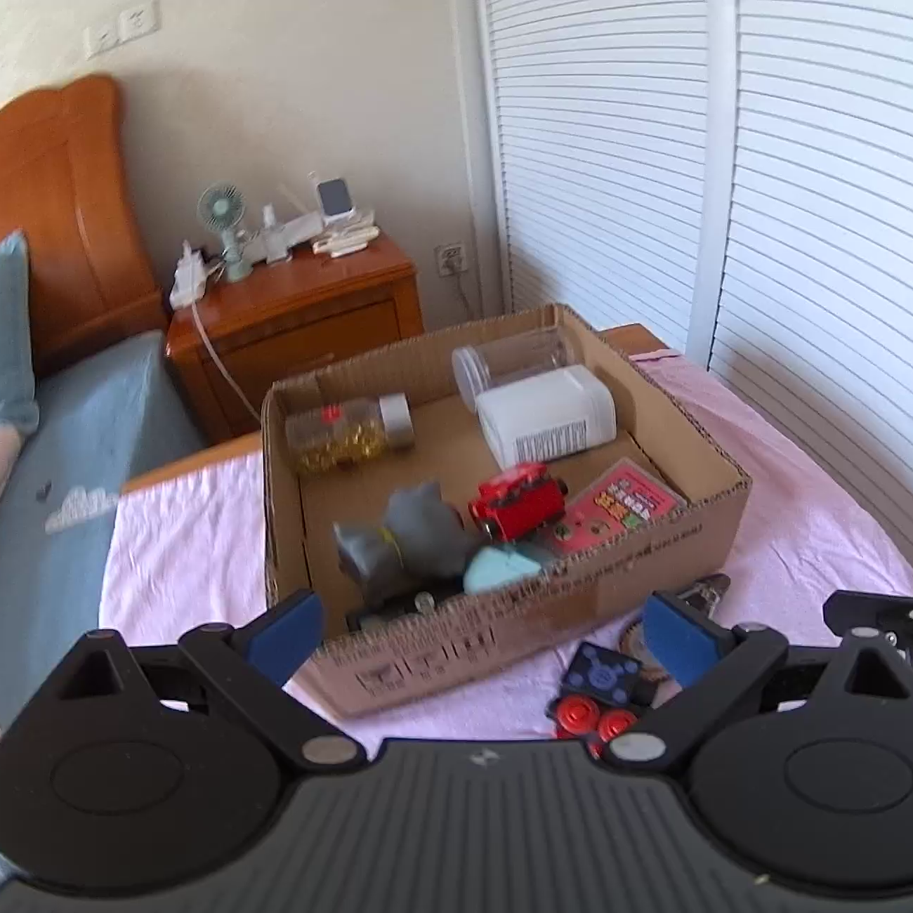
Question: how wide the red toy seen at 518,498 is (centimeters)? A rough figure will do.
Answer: Around 5 cm

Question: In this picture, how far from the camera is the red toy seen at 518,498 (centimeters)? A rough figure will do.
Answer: Around 29 cm

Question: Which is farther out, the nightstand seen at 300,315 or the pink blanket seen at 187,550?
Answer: The nightstand

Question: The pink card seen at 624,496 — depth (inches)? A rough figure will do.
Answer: Around 13 in

